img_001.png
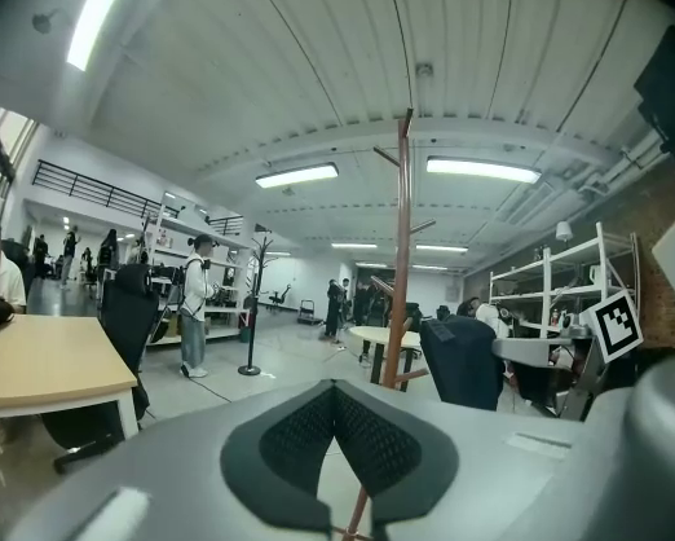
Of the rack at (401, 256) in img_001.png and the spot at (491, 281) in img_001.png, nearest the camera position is the rack at (401, 256) in img_001.png.
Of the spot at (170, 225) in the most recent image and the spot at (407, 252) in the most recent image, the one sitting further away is the spot at (170, 225) in the most recent image.
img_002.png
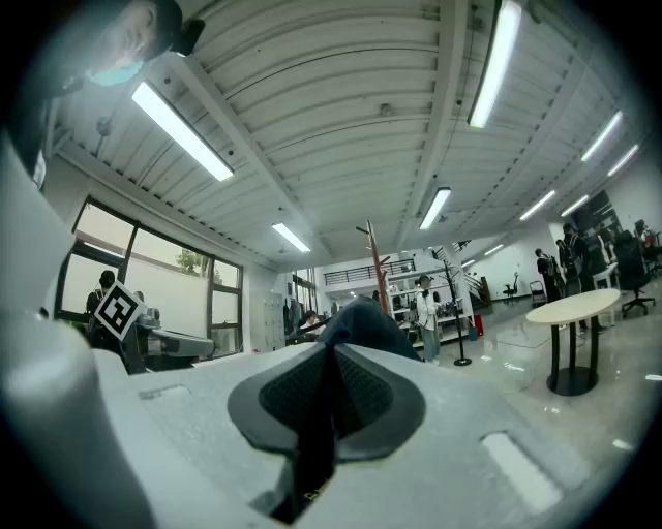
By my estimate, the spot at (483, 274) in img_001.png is 505 cm from the camera.
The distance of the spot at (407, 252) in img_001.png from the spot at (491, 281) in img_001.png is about 443 cm.
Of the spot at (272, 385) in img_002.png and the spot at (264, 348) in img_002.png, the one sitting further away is the spot at (264, 348) in img_002.png.
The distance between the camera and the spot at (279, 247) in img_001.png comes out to 564 cm.
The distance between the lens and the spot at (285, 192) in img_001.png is 276 cm.
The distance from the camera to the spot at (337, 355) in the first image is 340 cm.
